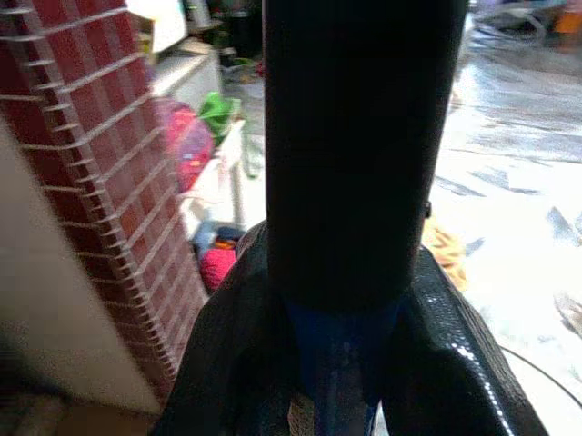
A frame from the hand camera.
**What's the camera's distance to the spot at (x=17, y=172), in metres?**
About 0.393 meters

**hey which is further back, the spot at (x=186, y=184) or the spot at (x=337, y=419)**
The spot at (x=186, y=184)

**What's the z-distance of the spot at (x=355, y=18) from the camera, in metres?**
About 0.051 meters

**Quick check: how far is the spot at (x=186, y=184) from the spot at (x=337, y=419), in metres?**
About 0.766 meters

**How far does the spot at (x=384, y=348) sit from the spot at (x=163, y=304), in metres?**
About 0.571 meters

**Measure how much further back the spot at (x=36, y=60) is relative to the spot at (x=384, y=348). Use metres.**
About 0.247 meters

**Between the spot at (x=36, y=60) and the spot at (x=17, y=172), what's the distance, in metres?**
About 0.139 meters

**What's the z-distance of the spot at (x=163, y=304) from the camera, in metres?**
About 0.581 meters

